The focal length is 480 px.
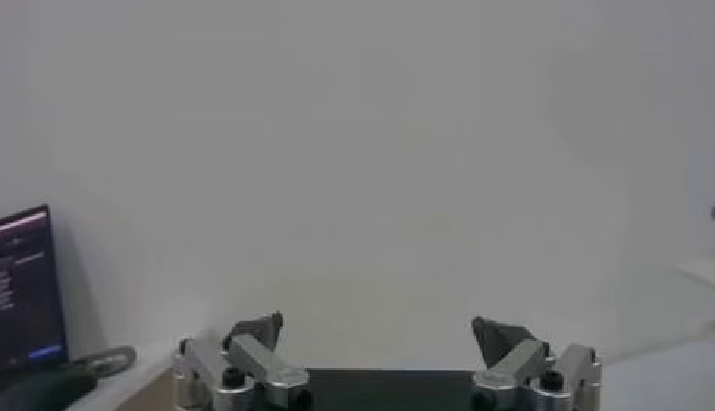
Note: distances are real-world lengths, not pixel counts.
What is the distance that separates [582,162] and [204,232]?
1.832ft

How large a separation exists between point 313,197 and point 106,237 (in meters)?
0.34

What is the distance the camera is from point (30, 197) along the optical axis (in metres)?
0.78

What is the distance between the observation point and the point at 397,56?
68.4 centimetres

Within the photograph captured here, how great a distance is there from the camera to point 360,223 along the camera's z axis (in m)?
0.71

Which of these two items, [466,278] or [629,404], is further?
[466,278]

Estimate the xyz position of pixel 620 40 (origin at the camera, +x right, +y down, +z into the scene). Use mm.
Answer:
(353, -221, 641)

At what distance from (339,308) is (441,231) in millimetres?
189

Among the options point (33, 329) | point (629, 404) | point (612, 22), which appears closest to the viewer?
point (629, 404)

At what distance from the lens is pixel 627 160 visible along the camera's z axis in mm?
650

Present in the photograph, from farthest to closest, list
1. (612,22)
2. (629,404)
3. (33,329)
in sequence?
1. (33,329)
2. (612,22)
3. (629,404)

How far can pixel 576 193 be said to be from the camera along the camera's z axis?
662 millimetres

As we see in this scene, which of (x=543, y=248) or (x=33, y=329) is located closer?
(x=543, y=248)

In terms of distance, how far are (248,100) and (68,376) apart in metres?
0.42

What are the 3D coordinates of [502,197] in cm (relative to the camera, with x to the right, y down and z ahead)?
(20.4, -1.1, 67.6)

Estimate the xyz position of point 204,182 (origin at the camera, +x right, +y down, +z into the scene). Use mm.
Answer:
(-232, -35, 737)

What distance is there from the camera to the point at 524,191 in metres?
0.67

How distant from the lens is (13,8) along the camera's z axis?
760mm

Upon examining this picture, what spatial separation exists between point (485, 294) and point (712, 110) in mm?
387

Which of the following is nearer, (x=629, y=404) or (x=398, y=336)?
(x=629, y=404)

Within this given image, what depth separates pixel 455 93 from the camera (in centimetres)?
67.6

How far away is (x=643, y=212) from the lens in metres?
0.65

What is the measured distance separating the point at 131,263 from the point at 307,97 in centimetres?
38.3
